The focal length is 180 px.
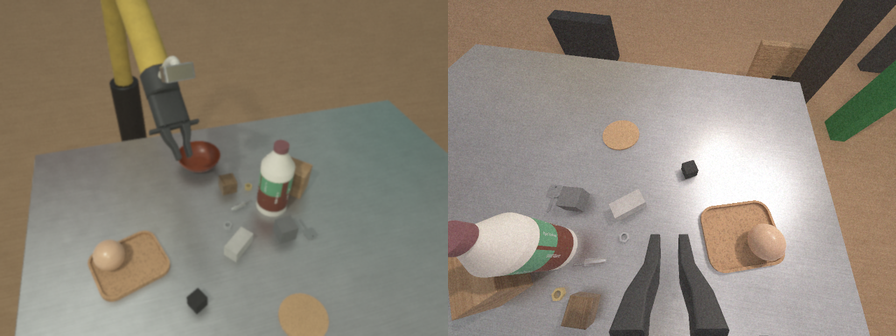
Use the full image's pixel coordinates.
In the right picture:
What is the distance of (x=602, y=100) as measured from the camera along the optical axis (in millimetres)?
471

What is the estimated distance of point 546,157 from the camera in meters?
0.389

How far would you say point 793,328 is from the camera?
26.7 cm

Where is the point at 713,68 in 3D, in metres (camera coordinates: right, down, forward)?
(0.477, -1.142, 2.012)

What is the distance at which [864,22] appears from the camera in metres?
0.879

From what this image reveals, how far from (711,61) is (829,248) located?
2.252m

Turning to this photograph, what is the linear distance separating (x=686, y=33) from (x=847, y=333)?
2.888 meters

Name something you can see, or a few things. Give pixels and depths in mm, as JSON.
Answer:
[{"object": "cube", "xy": [581, 310], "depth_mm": 243}, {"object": "block", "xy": [627, 205], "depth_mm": 318}, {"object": "nut", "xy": [627, 239], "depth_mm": 310}, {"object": "tray", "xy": [732, 235], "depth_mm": 322}, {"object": "bottle", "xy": [510, 245], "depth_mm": 187}, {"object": "ball", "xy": [767, 241], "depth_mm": 268}]

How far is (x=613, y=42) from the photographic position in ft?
6.108

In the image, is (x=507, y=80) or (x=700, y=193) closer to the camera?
(x=700, y=193)

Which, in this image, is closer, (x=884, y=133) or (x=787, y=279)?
(x=787, y=279)

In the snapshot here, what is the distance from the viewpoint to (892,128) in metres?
1.670

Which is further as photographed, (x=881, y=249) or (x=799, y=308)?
(x=881, y=249)

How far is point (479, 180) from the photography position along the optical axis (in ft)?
1.184

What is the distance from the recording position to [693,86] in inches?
19.94

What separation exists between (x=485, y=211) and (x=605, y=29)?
1.970 meters

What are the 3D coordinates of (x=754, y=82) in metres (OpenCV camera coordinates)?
(0.244, -0.255, 0.522)

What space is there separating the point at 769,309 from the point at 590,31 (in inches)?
91.45
